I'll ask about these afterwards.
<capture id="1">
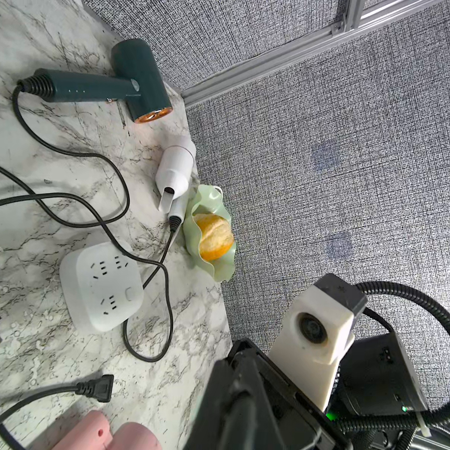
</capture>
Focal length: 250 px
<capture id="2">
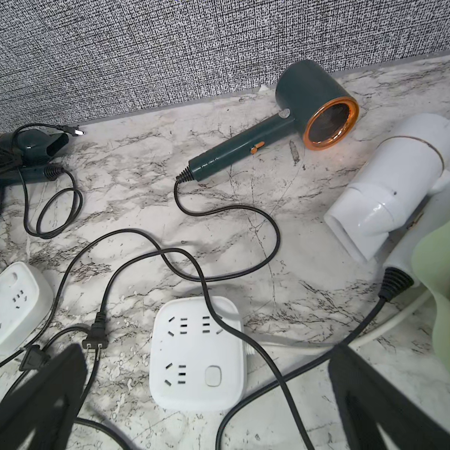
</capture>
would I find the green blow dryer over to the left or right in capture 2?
right
